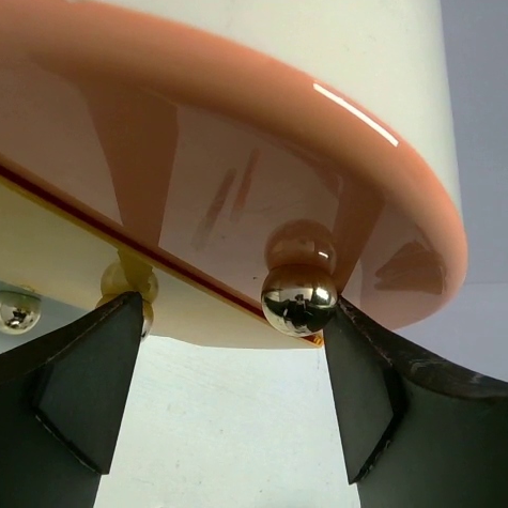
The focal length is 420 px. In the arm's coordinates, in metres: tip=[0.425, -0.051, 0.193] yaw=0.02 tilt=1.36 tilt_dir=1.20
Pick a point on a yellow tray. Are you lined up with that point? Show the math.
Yellow tray: at (9, 241)
Where the gripper would land, going straight down: (222, 303)
Offset right in the image ~ -0.056 m
Offset up in the image ~ 0.016 m
Image right, in the arm's axes = (cos(yaw), sin(yaw)) = (cos(0.02), sin(0.02)) = (1.000, 0.020)
Image up, in the arm's axes = (-sin(yaw), cos(yaw)) = (-0.020, 1.000)
Move = offset right * image right + offset up * image up = -0.056 * (1.000, 0.020) + 0.016 * (-0.020, 1.000) = (-0.056, 0.015) m
New position = tip + move = (0.425, -0.051) + (-0.056, 0.015) = (0.369, -0.036) m
Distance to move = sqrt((-0.056)**2 + 0.015**2) = 0.058 m
Lined up (within 0.02 m)? 0.058 >= 0.02, so no
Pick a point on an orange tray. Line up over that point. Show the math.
Orange tray: at (233, 176)
Where the gripper would land, going straight down: (222, 303)
Offset right in the image ~ -0.056 m, ignoring height (the point only appears right of the landing spot because of the viewpoint)
Offset up in the image ~ 0.019 m
Image right, in the arm's axes = (cos(yaw), sin(yaw)) = (cos(0.02), sin(0.02)) = (1.000, 0.020)
Image up, in the arm's axes = (-sin(yaw), cos(yaw)) = (-0.020, 1.000)
Move = offset right * image right + offset up * image up = -0.056 * (1.000, 0.020) + 0.019 * (-0.020, 1.000) = (-0.056, 0.018) m
New position = tip + move = (0.425, -0.051) + (-0.056, 0.018) = (0.369, -0.033) m
Distance to move = sqrt((-0.056)**2 + 0.018**2) = 0.059 m
Lined up before moving (within 0.02 m)? 0.059 >= 0.02, so no
